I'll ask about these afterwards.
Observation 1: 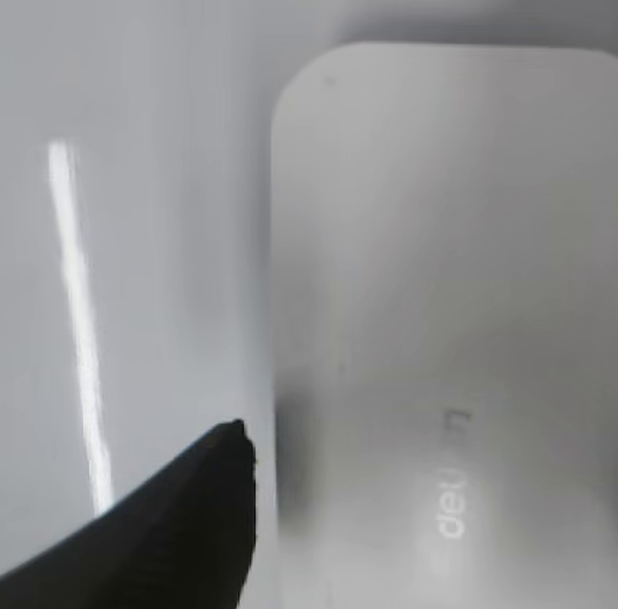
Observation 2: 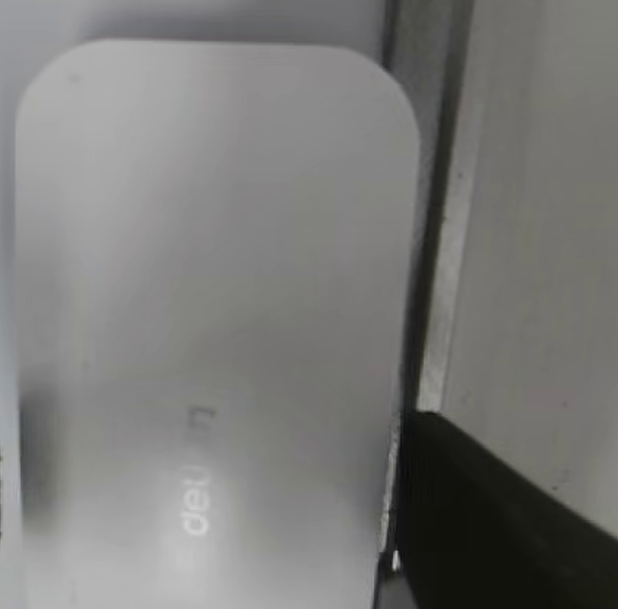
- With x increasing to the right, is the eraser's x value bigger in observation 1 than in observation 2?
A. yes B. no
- A
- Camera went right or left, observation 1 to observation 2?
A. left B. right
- B
